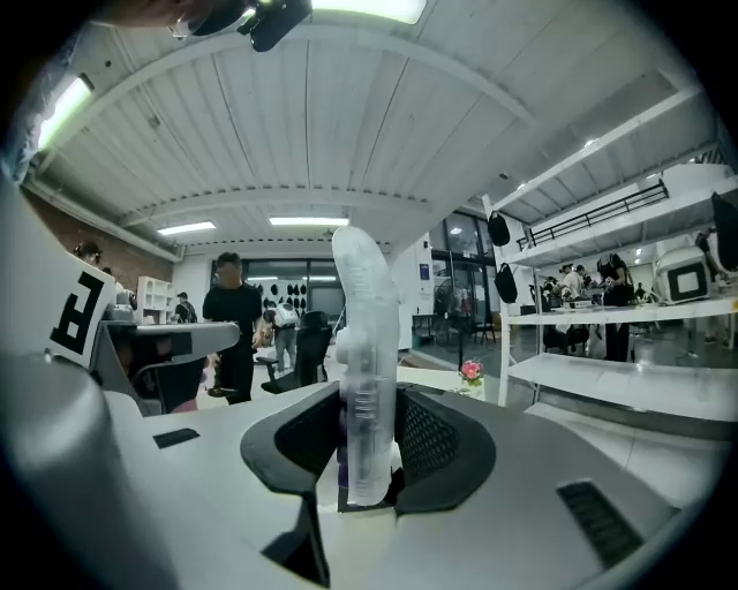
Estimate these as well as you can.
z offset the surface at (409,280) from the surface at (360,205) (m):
2.1
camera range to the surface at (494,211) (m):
1.1
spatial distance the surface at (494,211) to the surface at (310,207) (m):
2.6
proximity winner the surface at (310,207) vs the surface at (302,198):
surface at (302,198)
